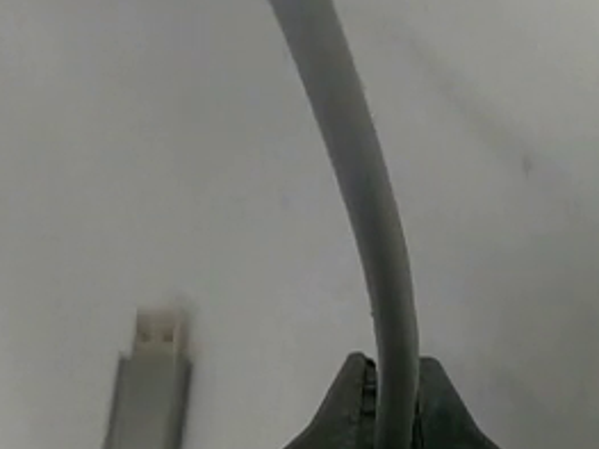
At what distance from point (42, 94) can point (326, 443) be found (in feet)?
0.792

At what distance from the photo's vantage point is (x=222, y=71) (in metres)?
0.264

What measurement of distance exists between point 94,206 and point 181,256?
0.044m

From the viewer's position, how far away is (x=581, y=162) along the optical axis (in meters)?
0.184

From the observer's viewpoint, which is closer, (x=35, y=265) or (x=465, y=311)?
(x=465, y=311)

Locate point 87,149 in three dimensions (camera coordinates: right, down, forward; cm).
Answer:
(-6.5, -2.3, 29.0)

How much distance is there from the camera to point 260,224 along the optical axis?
23.4 centimetres

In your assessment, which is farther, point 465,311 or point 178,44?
point 178,44

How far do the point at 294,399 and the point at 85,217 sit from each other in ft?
0.339

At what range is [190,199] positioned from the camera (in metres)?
0.253

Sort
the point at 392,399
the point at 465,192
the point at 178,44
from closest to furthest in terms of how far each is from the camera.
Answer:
the point at 392,399 < the point at 465,192 < the point at 178,44

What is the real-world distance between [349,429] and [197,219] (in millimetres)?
148

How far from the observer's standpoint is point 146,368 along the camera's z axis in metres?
0.238

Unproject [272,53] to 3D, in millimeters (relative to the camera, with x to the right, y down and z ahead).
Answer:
(-7, -48, 254)

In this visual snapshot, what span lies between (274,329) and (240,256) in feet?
0.080

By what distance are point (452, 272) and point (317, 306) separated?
36 millimetres

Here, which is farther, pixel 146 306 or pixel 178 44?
pixel 178 44

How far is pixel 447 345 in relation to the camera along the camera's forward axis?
0.620ft

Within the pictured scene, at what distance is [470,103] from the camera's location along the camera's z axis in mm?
207

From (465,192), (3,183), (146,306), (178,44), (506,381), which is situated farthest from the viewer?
(3,183)

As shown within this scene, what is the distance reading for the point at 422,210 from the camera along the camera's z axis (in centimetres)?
20.5

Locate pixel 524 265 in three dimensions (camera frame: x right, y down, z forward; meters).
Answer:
(0.047, 0.009, 0.184)

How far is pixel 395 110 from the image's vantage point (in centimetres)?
22.0
